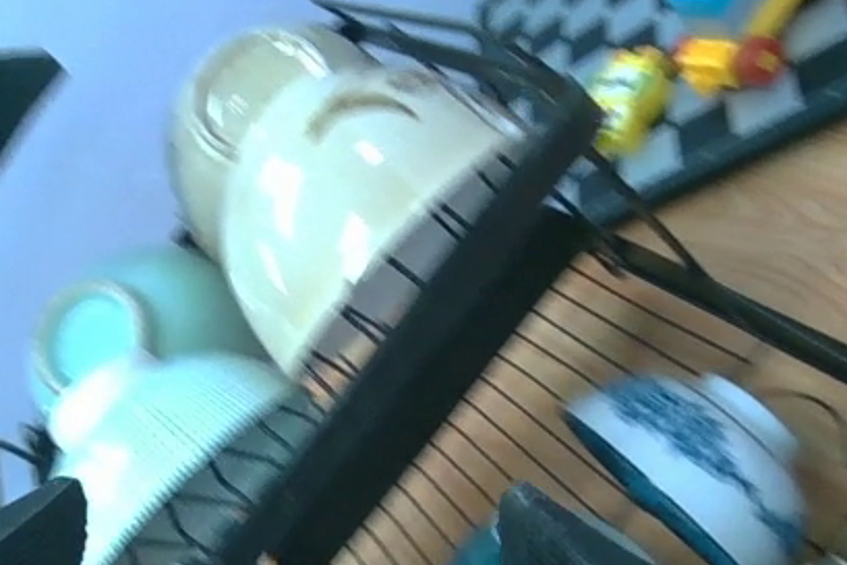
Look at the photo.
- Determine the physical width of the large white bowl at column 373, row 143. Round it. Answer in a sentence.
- The large white bowl at column 373, row 143 measures 3 inches across.
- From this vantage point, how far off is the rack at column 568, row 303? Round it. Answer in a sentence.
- The rack at column 568, row 303 is at a depth of 23 inches.
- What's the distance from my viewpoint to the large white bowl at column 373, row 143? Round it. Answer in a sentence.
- The large white bowl at column 373, row 143 has a depth from the camera of 10 inches.
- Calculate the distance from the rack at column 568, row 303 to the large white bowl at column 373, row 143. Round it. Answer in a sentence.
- The segment joining the rack at column 568, row 303 and the large white bowl at column 373, row 143 has a length of 13 inches.
